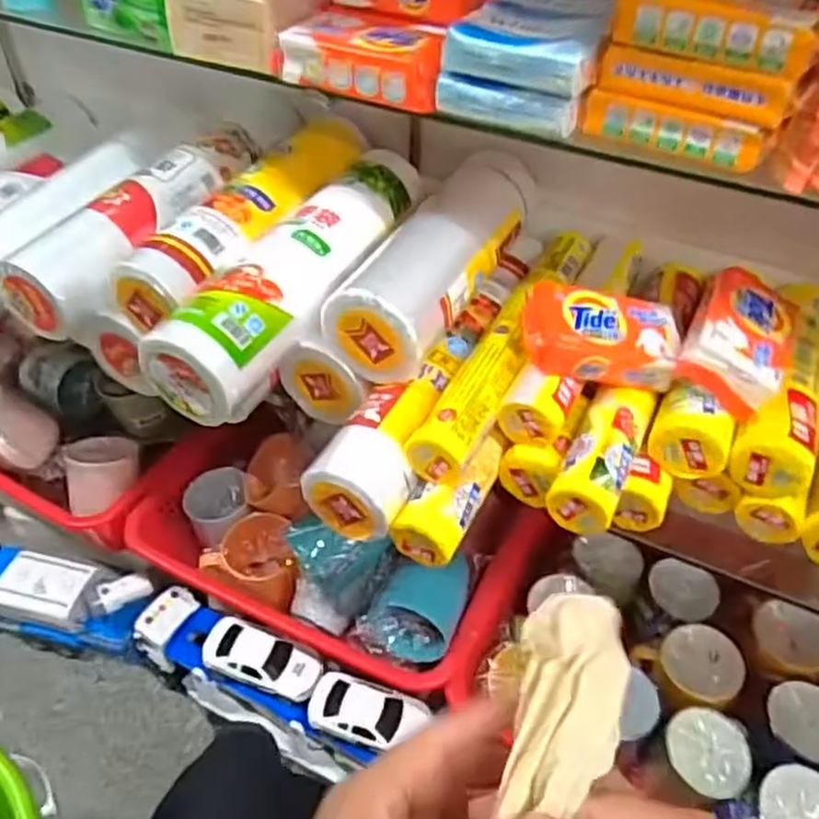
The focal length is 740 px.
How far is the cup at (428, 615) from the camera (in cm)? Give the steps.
Edges: (425, 565), (425, 666)
Real size: about 10.9 cm
Size in pixels = 666 - 565 = 101 px
Distance from the camera = focal length * real size / size in pixels = 740 * 10.9 / 101 = 79.9 cm
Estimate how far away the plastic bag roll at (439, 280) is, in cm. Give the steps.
Edges: (528, 172), (343, 361)
Real size: about 22.7 cm
Size in pixels = sqrt((528 - 343)^2 + (361 - 172)^2) = 264 px
Distance from the camera = focal length * real size / size in pixels = 740 * 22.7 / 264 = 63.6 cm
